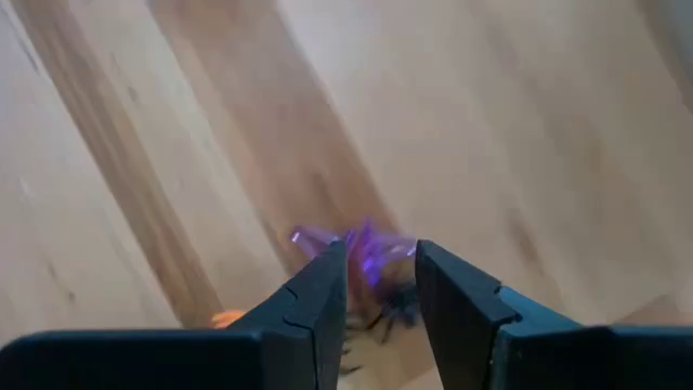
1. If the gripper's fingertips can travel only 60 millimetres, is the spider at pixel x=392, y=309 within reach?
A) No B) Yes
B
2. What displacement of the spider at pixel x=392, y=309, in camera-frame left/right, up/down and forward/back, would make it coincide with the purple trinket at pixel x=363, y=248?
A) left: 11 millimetres, up: 23 millimetres and forward: 0 millimetres B) left: 11 millimetres, down: 23 millimetres and forward: 0 millimetres
A
